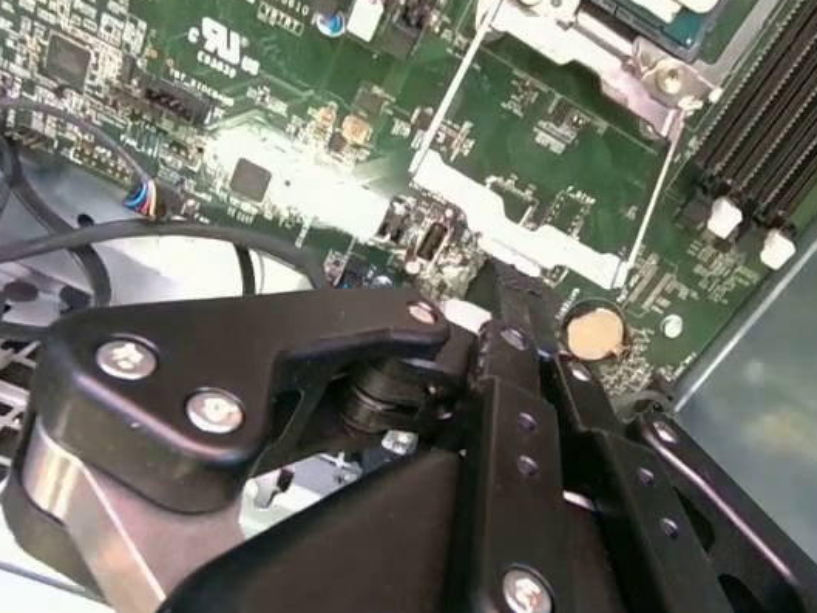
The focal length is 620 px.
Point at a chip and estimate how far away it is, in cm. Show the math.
Position in the image: (68, 60)
Edges: (58, 79), (74, 44)
Size in the image = √((74 − 58)² + (79 − 44)²) = 38 px
True size ≈ 1.1 cm
Depth = focal length × true size / size in the image = 620 × 1.1 / 38 = 17.9 cm
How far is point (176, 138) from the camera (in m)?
0.184
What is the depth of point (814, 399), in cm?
20.0
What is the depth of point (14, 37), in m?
0.171
